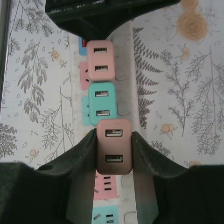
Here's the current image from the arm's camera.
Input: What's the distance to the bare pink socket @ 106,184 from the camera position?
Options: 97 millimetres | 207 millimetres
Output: 207 millimetres
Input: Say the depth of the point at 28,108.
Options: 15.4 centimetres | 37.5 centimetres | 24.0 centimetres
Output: 24.0 centimetres
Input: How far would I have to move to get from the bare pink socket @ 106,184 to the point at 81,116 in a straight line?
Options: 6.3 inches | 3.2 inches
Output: 3.2 inches
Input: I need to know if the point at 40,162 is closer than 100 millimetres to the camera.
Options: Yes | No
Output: No
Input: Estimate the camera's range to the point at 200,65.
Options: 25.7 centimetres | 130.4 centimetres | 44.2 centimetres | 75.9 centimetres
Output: 25.7 centimetres
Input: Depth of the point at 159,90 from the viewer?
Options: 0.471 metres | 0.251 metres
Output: 0.251 metres
